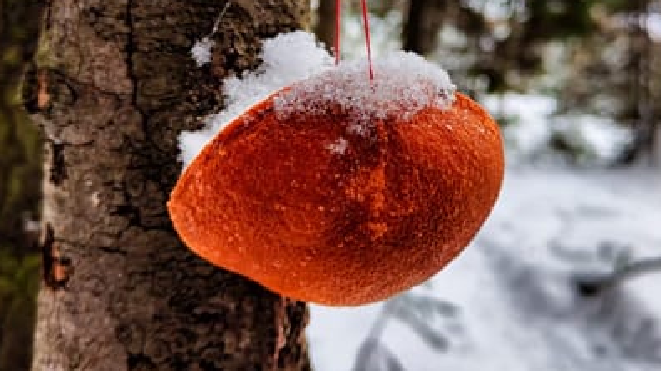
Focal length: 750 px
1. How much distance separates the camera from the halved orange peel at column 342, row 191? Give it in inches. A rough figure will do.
Somewhere near 7 inches.
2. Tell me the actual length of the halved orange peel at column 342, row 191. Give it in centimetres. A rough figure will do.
Somewhere around 8 centimetres.
